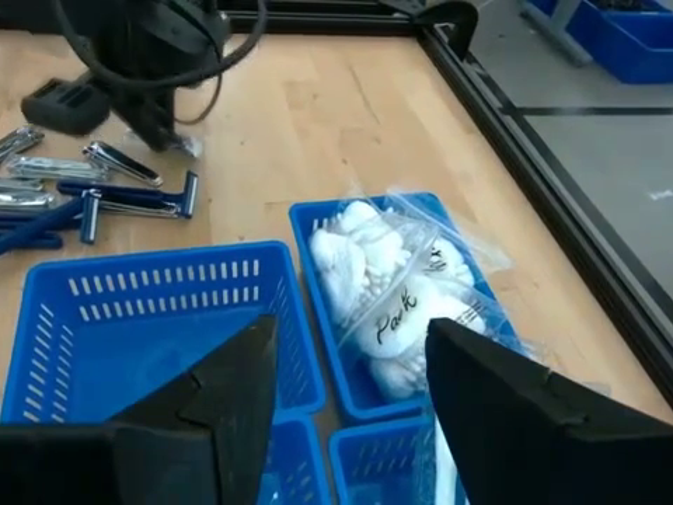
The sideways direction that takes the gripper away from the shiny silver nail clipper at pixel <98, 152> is right.
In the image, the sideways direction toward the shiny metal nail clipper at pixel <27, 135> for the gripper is left.
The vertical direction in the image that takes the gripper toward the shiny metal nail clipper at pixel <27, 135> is up.
